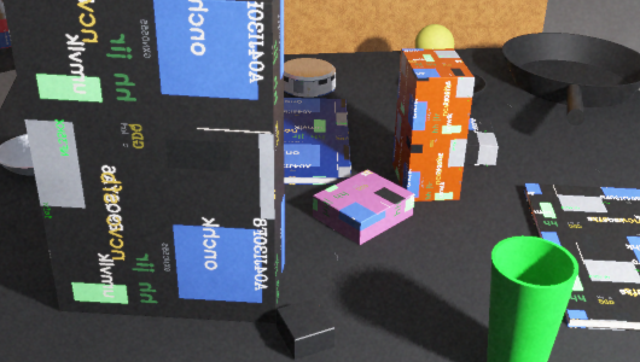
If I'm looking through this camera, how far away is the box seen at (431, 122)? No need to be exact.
about 785 millimetres

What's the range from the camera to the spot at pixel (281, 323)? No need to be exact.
about 636 millimetres

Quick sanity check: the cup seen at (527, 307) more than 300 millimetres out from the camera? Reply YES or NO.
YES

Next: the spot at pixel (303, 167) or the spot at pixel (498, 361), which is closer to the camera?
the spot at pixel (498, 361)

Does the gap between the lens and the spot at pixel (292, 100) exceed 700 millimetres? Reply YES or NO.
YES

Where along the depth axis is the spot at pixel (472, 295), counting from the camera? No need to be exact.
about 694 millimetres

